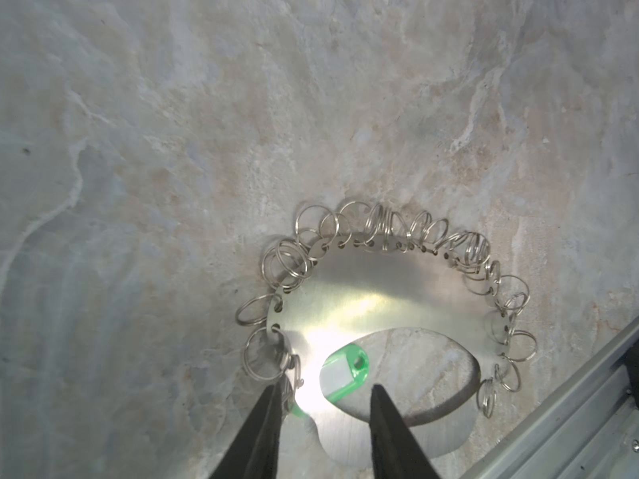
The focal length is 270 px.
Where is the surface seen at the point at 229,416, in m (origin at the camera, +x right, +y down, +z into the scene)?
(-0.042, 0.078, 0.127)

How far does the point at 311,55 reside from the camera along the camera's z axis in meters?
0.157

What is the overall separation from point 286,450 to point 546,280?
226mm

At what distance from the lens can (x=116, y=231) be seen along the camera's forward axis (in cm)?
11.8

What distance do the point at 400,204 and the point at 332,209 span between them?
0.047 meters

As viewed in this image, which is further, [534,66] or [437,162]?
[534,66]

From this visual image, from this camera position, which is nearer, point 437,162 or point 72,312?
point 72,312

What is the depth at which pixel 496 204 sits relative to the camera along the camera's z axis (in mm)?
199

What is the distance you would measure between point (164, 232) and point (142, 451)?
0.290ft

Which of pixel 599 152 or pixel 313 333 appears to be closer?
pixel 313 333

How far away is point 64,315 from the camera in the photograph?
0.360 feet

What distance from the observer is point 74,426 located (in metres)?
0.108

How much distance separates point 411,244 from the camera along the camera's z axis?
17.0cm

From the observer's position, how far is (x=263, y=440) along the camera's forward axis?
6.9 cm

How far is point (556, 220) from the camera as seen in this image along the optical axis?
22.3 cm

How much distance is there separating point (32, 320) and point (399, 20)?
0.815ft

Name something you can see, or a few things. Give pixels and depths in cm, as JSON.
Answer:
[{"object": "green key", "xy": [348, 374], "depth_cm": 14.7}]

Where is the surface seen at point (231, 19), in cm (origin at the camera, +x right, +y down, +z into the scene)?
(-4.6, -10.8, 14.3)
